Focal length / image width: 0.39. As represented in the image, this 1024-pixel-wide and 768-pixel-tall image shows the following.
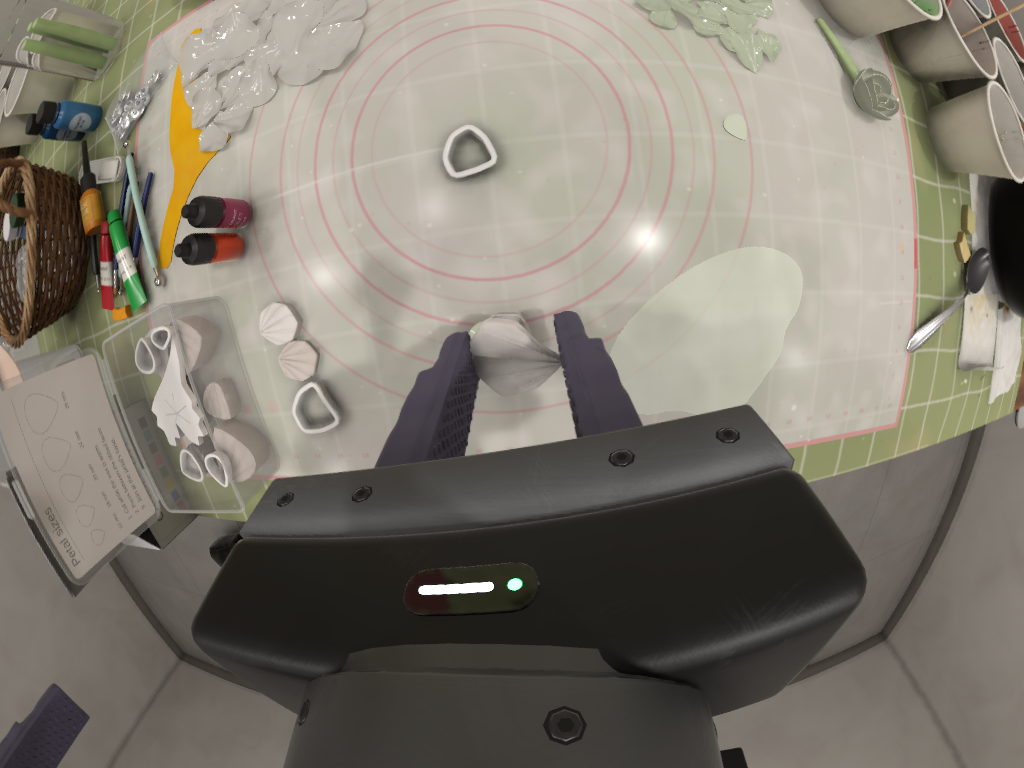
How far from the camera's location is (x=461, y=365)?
0.515 feet

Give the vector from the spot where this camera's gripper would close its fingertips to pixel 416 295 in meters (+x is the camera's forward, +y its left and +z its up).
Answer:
(0.039, 0.057, 0.033)

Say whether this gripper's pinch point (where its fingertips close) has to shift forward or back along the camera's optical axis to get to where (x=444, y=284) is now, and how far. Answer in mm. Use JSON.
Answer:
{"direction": "forward", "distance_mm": 36}

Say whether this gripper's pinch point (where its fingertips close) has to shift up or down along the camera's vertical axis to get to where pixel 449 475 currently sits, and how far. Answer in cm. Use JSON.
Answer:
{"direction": "down", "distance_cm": 3.5}

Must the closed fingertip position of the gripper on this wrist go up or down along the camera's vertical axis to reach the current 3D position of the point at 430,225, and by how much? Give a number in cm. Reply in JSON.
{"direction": "up", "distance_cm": 7.2}

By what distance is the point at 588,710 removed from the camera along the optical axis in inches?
1.12

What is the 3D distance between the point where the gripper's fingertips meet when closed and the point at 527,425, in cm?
7.5

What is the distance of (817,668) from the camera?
4.714 ft

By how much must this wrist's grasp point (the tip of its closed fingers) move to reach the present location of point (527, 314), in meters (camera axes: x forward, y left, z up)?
(0.039, -0.007, 0.021)

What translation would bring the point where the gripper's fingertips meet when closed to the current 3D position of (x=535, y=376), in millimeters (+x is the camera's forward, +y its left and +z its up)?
(-5, -9, -15)

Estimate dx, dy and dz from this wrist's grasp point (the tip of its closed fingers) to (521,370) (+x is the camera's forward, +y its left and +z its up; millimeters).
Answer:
(-6, -3, -12)

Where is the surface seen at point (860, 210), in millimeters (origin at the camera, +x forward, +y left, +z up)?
(185, -245, 122)

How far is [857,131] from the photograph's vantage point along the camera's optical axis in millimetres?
166

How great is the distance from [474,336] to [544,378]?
3.7cm

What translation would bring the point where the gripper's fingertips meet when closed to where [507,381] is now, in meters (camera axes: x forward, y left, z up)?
(-0.004, 0.004, -0.017)

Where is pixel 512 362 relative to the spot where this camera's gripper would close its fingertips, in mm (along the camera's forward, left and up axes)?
(-7, 1, -8)

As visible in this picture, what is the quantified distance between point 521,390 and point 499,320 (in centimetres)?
3.4

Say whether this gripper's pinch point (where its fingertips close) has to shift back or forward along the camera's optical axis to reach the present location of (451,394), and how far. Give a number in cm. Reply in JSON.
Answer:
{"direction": "back", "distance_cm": 5.0}

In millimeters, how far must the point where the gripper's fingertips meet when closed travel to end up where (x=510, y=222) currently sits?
75

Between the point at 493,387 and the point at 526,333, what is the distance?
29mm
